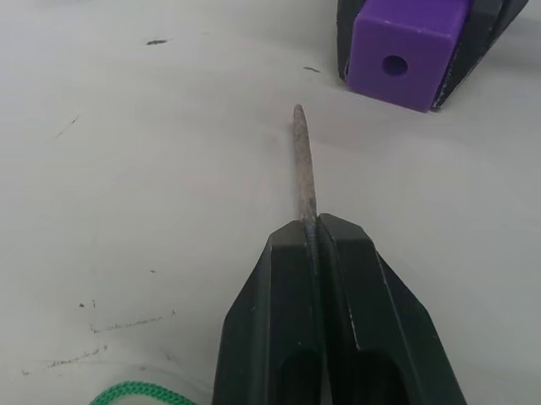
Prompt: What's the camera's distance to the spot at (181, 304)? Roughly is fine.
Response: 4 inches

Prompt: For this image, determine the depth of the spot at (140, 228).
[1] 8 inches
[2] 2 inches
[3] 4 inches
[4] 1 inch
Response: 3

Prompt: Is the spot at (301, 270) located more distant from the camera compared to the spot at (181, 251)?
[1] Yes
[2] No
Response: 2

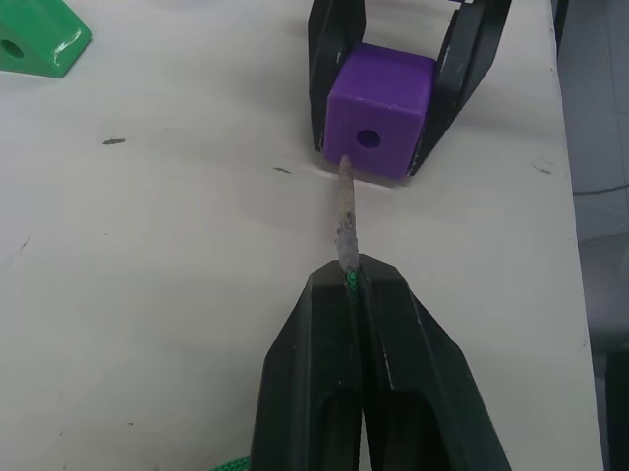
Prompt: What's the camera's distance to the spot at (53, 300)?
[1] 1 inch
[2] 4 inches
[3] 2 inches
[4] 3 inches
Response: 2

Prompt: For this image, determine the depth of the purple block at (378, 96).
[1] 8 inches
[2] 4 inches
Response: 2

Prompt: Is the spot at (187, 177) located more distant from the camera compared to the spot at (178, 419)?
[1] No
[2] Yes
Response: 2

